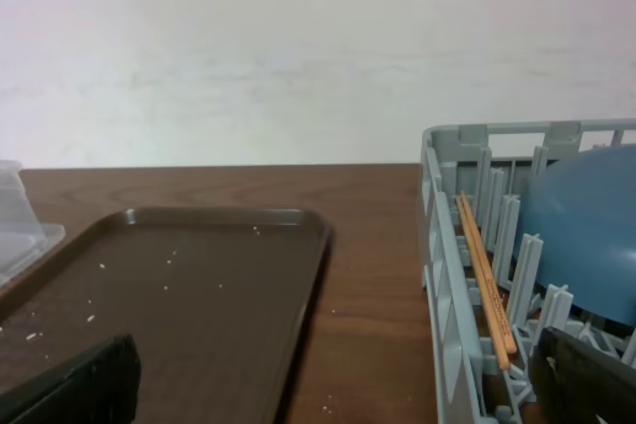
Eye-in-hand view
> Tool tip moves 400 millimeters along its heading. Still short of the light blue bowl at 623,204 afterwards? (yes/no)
No
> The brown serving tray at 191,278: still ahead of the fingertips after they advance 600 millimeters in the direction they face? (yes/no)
No
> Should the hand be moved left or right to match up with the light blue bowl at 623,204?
Should be right.
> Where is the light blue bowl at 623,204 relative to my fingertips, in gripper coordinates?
The TCP reaches the light blue bowl at 623,204 after a tool-frame translation of 203 millimeters right, 33 millimeters down and 184 millimeters forward.
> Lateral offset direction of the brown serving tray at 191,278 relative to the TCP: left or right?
Left for the brown serving tray at 191,278.
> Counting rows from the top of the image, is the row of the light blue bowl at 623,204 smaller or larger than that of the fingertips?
The row number is smaller for the light blue bowl at 623,204.
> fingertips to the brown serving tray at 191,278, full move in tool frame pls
It's 140 millimeters left, 149 millimeters down and 268 millimeters forward.
